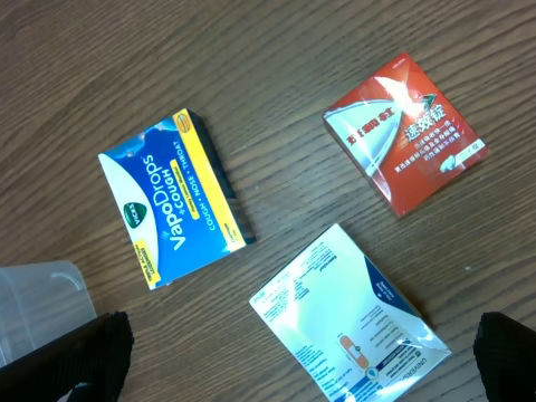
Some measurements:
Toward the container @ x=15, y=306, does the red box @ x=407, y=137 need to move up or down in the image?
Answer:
Down
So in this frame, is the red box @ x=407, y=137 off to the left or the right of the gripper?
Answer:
Right
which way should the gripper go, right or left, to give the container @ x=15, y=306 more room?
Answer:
Right
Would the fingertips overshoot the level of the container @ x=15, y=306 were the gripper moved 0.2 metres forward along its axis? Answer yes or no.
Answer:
Yes
